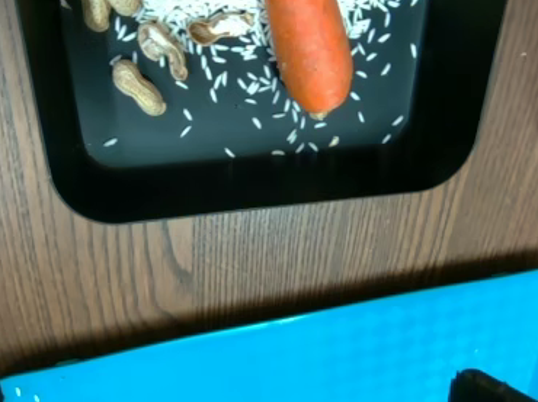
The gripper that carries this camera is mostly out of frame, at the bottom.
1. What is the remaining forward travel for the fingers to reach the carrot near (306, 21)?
0.131 m.
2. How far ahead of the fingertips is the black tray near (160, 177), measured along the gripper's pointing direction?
0.143 m.
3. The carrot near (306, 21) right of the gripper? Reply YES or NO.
YES.
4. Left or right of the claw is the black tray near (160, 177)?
Left.
